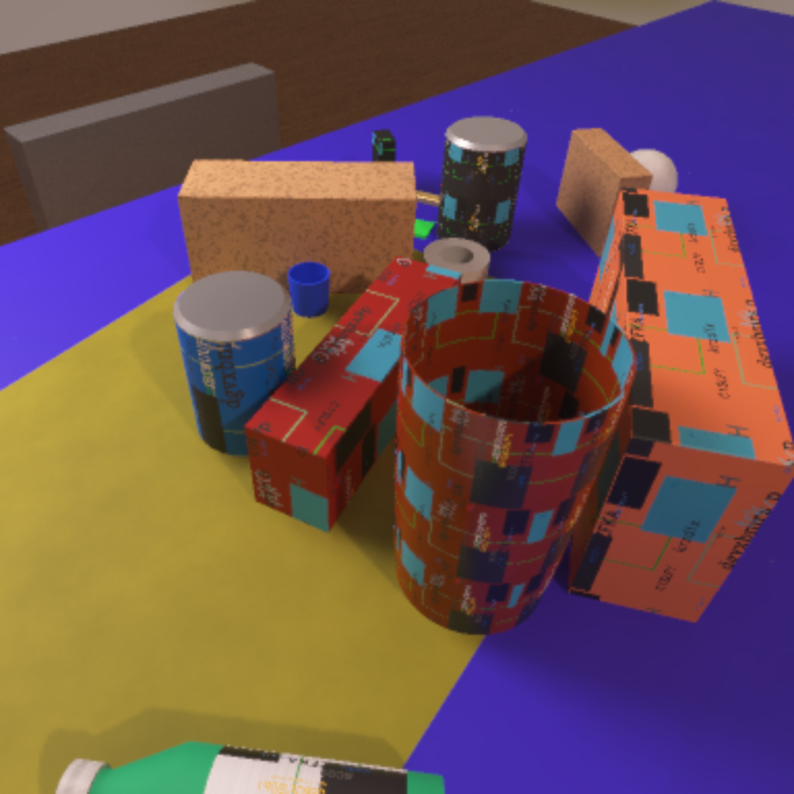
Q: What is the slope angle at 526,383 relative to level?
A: 89 degrees
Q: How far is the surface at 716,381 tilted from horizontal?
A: 0 degrees
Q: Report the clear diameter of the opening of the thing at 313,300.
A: 3.3 cm
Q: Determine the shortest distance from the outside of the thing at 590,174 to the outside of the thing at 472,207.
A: 7.3 cm
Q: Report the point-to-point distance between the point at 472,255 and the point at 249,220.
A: 21.1 cm
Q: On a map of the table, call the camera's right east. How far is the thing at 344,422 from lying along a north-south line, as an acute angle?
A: 22 degrees
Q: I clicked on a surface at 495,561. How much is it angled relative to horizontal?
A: 88 degrees
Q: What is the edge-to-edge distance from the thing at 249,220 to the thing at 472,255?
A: 1.3 cm
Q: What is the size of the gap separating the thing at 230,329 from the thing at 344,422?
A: 0.7 cm
